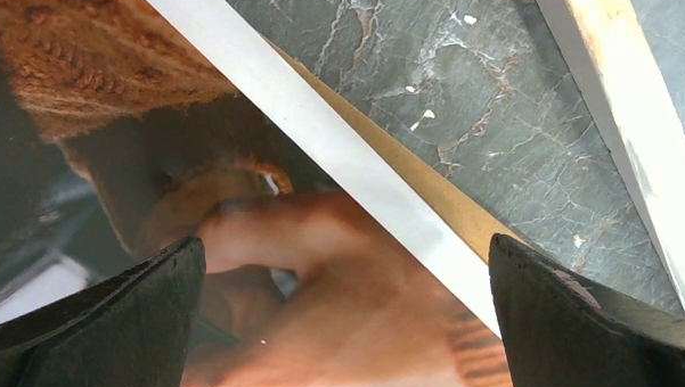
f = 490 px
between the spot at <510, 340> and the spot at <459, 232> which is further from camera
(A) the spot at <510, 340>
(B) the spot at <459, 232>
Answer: (B) the spot at <459, 232>
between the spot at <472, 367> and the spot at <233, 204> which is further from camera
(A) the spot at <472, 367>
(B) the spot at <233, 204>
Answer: (A) the spot at <472, 367>
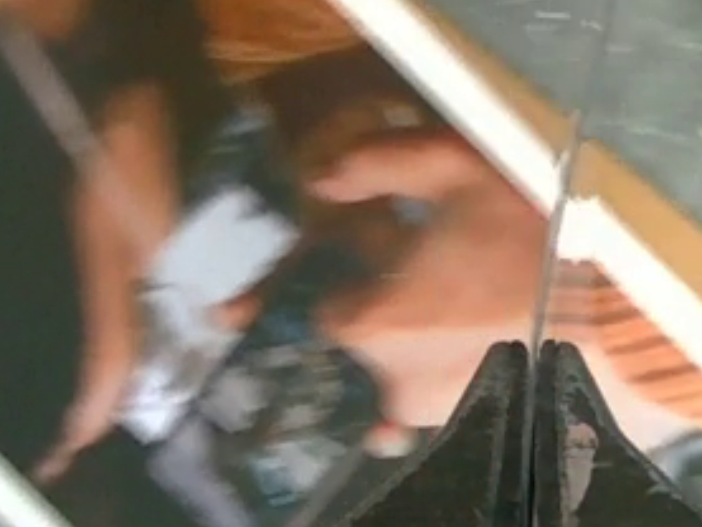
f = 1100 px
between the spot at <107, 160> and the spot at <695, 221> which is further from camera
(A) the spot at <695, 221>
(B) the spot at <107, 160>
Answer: (B) the spot at <107, 160>
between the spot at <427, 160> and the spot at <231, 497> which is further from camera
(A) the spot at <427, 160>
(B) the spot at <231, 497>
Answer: (B) the spot at <231, 497>
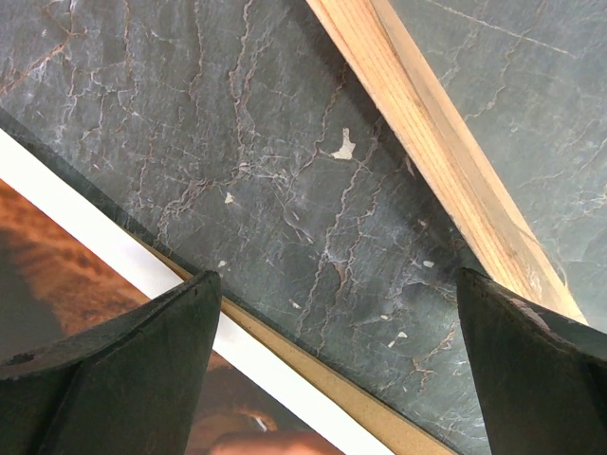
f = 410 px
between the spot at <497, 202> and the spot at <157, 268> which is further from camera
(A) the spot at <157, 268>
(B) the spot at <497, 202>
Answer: (A) the spot at <157, 268>
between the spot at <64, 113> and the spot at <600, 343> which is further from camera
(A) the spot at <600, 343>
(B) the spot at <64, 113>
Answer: (B) the spot at <64, 113>
